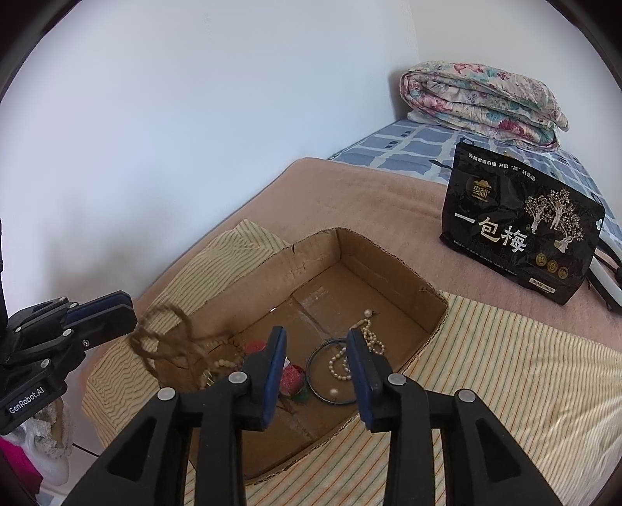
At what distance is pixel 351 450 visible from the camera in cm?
16.7

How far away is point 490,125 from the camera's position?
2.033 ft

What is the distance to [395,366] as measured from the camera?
0.21 meters

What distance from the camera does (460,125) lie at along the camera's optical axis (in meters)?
0.70

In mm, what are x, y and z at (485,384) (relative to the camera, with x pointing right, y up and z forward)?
(174, -115, 174)

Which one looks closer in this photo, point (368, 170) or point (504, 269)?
point (504, 269)

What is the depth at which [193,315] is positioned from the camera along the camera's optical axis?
0.23 m

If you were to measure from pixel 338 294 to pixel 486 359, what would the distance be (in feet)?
0.62

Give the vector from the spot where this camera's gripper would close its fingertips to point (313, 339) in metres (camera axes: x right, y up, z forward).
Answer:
(-0.001, -0.038, 0.120)

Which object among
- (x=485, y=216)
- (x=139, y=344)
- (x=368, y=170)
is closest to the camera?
(x=485, y=216)

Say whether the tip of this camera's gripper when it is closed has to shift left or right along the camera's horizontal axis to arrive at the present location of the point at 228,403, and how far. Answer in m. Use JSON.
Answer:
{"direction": "left", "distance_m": 0.028}

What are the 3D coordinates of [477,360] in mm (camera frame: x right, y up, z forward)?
(172, -94, 193)

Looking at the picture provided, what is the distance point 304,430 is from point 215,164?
18.20 inches

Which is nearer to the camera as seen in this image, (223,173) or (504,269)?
(504,269)

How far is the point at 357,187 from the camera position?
456mm

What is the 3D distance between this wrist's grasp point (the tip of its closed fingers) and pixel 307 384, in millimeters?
117

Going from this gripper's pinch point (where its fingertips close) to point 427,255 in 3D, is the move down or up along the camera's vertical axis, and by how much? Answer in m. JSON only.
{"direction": "up", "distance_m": 0.057}

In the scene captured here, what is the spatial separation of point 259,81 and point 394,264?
0.47 metres

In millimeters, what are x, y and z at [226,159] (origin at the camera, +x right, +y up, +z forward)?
(-176, 225, 425)

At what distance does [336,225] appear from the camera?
1.262 ft

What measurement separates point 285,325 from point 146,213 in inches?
12.56

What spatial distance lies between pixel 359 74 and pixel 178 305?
84.7 centimetres

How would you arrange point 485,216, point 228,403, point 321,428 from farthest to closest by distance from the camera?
point 485,216 → point 321,428 → point 228,403

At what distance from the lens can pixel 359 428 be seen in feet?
0.60

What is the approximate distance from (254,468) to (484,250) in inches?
14.67

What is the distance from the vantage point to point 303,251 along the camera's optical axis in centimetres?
27.9
